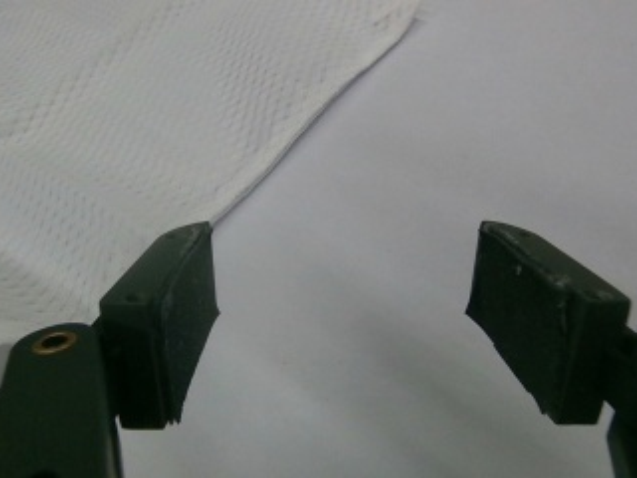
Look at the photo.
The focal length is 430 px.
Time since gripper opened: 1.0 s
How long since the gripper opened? The gripper opened 1.0 s ago.
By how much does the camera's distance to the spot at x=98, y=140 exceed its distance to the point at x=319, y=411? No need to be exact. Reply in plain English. That's about 80 mm.
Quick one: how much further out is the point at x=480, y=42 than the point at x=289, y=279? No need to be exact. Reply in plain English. Looks like 56 mm.
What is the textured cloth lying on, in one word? Surface
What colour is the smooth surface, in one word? White
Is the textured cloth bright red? No, the textured cloth is white.
